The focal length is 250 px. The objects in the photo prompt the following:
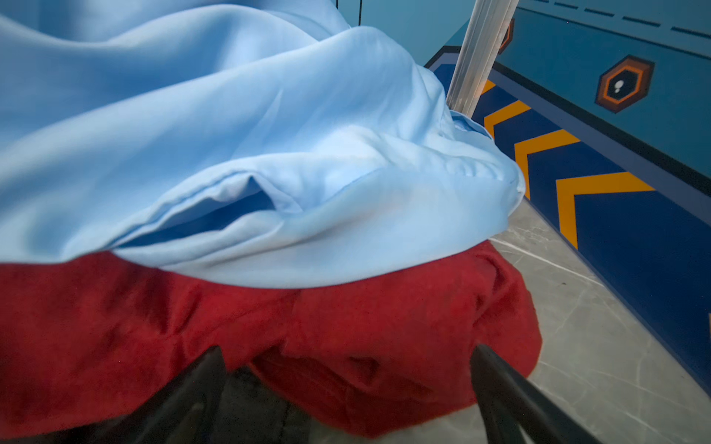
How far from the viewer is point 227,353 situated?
11.2 cm

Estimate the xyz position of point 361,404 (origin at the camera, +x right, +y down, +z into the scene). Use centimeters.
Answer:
(0.7, 9.2, 12.8)

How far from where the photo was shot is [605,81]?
259mm

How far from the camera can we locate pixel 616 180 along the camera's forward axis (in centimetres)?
25.6

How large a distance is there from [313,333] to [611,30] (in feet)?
1.27

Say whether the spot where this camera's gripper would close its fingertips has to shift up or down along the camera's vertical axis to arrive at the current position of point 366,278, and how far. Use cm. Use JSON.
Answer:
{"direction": "up", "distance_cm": 2.7}

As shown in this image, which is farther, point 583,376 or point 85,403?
point 583,376

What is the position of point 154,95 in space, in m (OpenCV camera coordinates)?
(-0.063, -0.037, 0.081)

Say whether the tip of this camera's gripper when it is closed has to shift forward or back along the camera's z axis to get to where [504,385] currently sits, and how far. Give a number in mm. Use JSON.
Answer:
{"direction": "back", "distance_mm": 20}

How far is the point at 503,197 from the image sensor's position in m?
0.14

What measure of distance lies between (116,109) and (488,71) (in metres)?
0.49

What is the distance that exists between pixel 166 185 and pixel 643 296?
390 millimetres

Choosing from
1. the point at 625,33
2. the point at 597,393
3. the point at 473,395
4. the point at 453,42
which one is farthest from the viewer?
the point at 453,42

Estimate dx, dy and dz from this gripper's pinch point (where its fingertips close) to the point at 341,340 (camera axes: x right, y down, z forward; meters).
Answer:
(-0.002, -0.002, 0.009)

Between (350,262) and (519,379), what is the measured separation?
6.0 centimetres

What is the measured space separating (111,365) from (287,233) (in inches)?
4.32

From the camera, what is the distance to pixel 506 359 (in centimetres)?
15.6

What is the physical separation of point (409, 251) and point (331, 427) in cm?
9.9

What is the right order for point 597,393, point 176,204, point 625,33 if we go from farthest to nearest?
point 625,33, point 597,393, point 176,204

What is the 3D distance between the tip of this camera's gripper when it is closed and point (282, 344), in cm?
3.1

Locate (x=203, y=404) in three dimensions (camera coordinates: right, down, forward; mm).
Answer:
(-47, 58, 82)

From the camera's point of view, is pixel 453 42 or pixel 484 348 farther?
pixel 453 42

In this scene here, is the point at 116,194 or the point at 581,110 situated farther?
the point at 581,110

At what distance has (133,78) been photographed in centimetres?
8.8

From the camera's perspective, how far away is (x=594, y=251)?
280mm

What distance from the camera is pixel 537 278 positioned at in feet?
0.69

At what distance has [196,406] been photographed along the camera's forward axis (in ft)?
0.26
